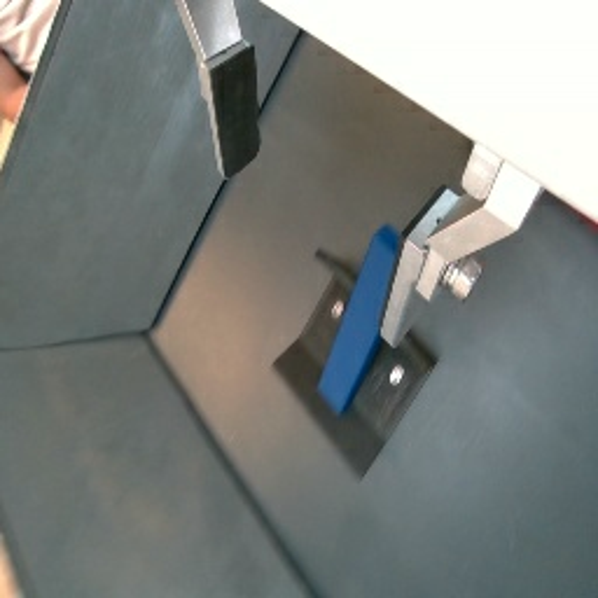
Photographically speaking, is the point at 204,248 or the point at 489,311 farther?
the point at 204,248

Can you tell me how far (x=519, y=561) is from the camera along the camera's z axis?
0.31 metres

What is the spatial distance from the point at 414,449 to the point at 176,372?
0.981 feet

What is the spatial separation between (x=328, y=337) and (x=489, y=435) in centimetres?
16.2

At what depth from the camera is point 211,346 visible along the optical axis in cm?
45.3

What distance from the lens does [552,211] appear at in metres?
0.31

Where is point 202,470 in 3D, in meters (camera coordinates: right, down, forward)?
(-0.105, 0.150, 0.423)

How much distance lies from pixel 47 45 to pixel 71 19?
0.03 meters

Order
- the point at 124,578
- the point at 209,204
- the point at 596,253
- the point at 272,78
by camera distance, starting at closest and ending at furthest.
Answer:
the point at 596,253, the point at 124,578, the point at 272,78, the point at 209,204

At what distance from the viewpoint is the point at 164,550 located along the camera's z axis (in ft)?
1.25

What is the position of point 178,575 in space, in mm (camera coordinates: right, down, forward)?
(-117, 214, 371)

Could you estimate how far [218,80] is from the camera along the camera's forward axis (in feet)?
0.46

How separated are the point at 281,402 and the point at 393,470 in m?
0.13

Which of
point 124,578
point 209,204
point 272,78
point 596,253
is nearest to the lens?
point 596,253

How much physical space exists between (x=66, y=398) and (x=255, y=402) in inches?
9.35

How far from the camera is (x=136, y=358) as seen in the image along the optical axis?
0.48 metres

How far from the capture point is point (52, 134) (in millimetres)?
404

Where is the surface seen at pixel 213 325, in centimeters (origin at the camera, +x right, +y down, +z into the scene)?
(-9.7, 2.5, 45.3)

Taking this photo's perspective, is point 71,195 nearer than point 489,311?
No

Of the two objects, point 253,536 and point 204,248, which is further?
point 204,248

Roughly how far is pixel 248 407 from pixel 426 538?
0.21 m

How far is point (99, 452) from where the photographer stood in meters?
0.42

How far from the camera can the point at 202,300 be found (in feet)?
1.52
